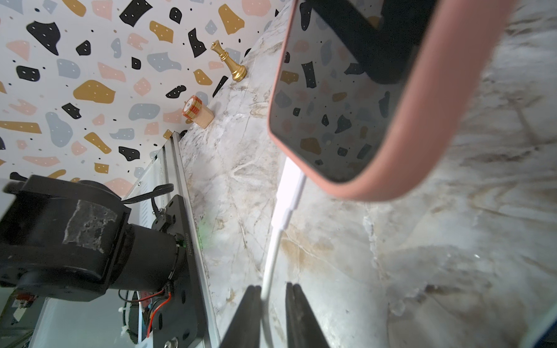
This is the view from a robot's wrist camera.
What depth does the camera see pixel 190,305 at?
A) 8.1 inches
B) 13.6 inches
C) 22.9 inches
A
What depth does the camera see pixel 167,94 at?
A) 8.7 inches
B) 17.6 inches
B
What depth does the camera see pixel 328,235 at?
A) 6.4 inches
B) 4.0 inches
A
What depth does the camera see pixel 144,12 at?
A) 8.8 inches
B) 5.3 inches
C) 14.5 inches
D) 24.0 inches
C
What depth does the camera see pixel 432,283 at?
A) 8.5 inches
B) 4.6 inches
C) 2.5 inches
B
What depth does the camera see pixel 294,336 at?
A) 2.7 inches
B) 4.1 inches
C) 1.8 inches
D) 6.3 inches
A
